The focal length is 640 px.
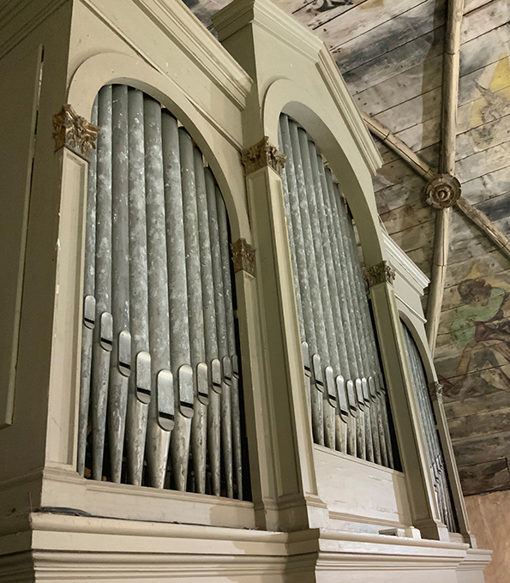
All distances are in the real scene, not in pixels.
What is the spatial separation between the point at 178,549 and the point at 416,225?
7.71 m

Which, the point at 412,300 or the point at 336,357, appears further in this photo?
the point at 412,300

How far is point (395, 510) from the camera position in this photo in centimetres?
429

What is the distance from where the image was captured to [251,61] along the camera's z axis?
14.3 feet

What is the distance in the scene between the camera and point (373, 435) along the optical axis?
4.41m

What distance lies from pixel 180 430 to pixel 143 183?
1206 mm

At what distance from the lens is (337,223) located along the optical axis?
513cm

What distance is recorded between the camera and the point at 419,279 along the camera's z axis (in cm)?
738

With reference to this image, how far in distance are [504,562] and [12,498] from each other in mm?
8788

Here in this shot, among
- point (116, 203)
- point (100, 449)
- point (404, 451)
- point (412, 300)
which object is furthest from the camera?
point (412, 300)

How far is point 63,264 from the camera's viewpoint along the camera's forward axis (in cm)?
241

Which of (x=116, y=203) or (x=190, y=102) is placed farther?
(x=190, y=102)

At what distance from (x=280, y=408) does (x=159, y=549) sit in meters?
1.21

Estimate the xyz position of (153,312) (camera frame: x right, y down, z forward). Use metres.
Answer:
(-0.45, 0.09, 2.84)

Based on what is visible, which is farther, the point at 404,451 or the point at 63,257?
the point at 404,451

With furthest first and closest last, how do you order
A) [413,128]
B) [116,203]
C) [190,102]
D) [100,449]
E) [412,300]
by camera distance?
[413,128], [412,300], [190,102], [116,203], [100,449]

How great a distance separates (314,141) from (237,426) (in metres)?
3.05

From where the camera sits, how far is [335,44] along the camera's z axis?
7418mm

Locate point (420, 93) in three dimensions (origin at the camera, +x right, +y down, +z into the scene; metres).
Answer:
(2.08, -2.49, 8.05)

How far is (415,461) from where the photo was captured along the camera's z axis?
15.2 feet

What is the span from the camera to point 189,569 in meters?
2.31

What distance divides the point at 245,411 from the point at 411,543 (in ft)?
4.44

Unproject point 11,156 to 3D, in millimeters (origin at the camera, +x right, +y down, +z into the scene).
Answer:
(-1091, -605, 2875)
